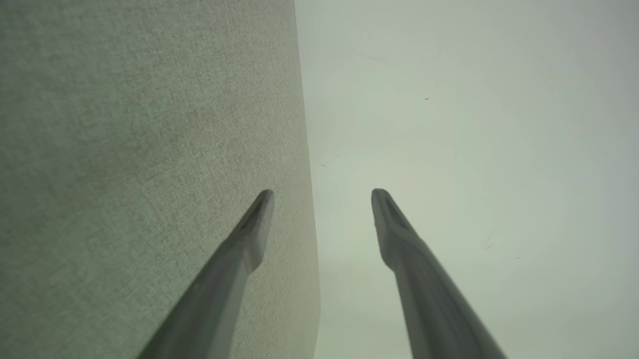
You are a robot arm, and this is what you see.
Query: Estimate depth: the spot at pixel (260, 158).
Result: ~0.235 m
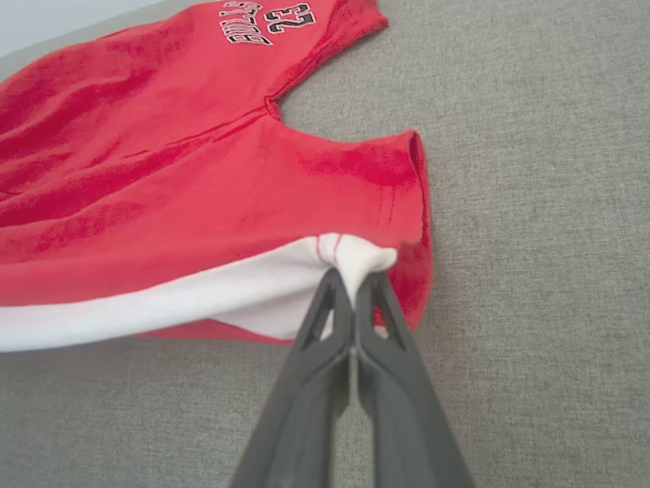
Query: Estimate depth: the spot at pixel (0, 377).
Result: ~0.261 m
